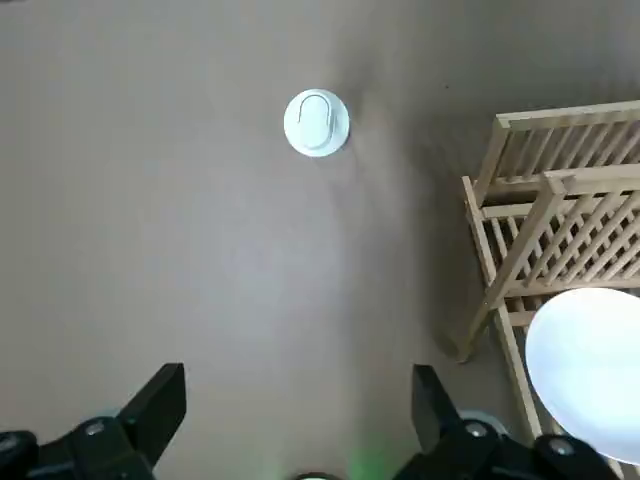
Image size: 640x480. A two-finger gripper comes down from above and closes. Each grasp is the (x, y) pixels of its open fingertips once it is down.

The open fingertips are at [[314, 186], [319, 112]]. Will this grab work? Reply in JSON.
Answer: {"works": false, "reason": "finger_hits_object"}

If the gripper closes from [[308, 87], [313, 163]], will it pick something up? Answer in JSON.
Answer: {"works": true}

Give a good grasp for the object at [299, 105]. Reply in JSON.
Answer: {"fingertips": [[295, 78], [335, 169]]}

